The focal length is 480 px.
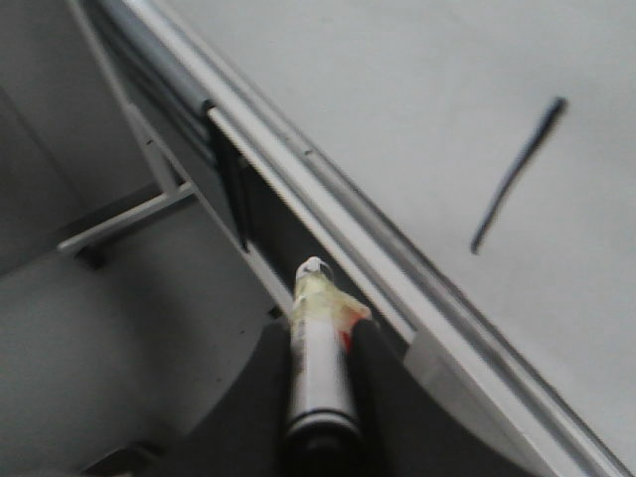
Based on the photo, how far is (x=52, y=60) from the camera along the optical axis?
2.729 ft

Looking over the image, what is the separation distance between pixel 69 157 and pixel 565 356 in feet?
3.437

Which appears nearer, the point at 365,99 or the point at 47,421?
the point at 365,99

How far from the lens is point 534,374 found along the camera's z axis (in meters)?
0.227

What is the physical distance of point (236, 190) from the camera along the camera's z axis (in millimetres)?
606

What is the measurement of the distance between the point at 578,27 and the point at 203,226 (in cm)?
124.4

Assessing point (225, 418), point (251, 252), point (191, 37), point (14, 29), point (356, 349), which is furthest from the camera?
point (14, 29)

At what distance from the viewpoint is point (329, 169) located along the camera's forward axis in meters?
0.306

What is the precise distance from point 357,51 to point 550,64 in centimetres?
9.7

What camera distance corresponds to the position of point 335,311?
4.82 inches

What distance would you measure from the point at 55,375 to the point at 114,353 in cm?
12.6

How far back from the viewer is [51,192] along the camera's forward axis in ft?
3.508

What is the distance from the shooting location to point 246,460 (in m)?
0.063

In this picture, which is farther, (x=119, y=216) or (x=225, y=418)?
(x=119, y=216)

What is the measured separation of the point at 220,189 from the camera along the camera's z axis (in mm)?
612

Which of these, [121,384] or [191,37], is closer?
[191,37]

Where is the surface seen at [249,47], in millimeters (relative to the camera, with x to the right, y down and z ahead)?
(-46, -116, 314)

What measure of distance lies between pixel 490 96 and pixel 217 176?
0.460m

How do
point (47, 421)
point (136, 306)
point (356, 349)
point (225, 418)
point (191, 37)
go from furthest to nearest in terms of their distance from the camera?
1. point (136, 306)
2. point (47, 421)
3. point (191, 37)
4. point (356, 349)
5. point (225, 418)

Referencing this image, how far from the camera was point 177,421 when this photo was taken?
3.330 feet

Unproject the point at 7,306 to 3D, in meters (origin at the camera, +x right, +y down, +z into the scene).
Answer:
(-0.748, 0.186, 1.168)

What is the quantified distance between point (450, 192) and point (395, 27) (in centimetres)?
7.2

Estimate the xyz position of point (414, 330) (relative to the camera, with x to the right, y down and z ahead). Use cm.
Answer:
(6.3, 6.9, 32.8)
